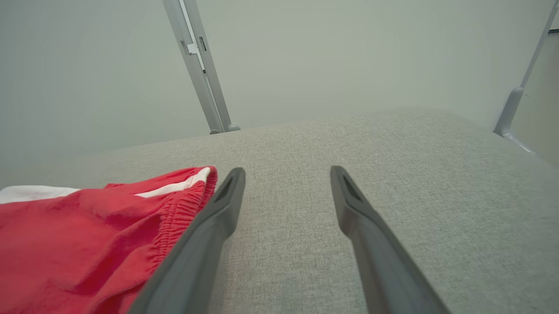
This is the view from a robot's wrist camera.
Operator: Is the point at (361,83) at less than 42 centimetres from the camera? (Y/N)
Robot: N
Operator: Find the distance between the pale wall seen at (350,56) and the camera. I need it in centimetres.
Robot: 60.2 centimetres from the camera.
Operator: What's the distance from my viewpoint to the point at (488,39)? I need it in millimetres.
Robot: That's 578 millimetres.
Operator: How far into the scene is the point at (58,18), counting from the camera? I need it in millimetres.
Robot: 510 millimetres, roughly.
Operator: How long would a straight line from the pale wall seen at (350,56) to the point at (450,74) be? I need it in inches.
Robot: It comes to 12.6 inches.
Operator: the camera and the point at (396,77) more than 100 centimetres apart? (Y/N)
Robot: N
